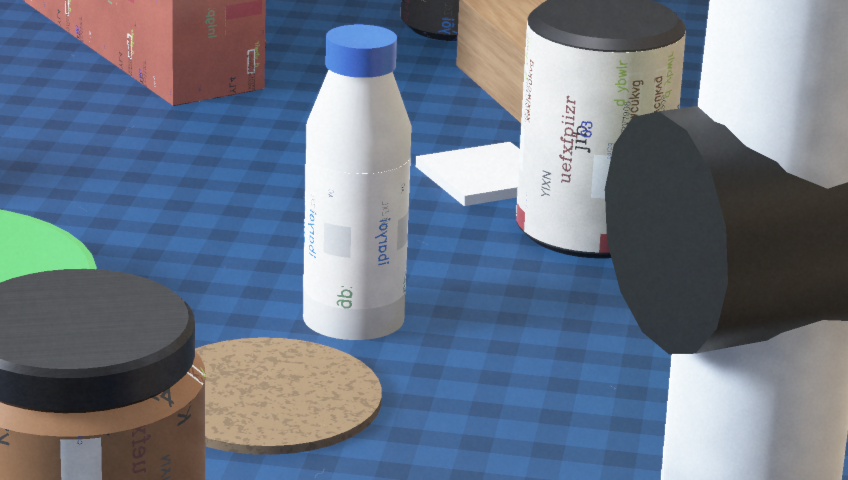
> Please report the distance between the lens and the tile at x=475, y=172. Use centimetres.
124 cm
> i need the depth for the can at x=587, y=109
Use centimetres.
113 cm
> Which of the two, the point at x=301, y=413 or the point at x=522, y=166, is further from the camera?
the point at x=522, y=166
